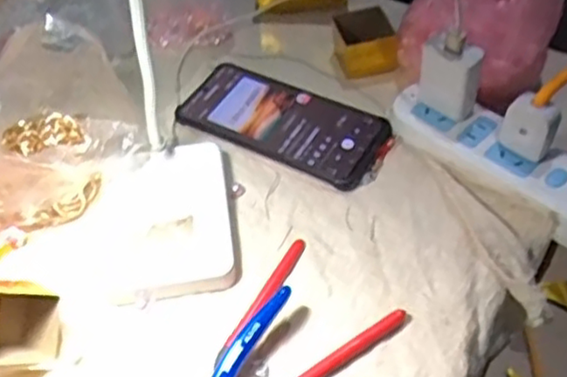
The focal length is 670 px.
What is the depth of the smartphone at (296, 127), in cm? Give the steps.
Opposite edges: (184, 101), (376, 169)
Actual size across the view ~ 16.2 cm
Size in pixels = sqrt((376 - 184)**2 + (169 - 101)**2) = 204 px
Distance from the camera = focal length * actual size / size in pixels = 670 * 16.2 / 204 = 53.2 cm
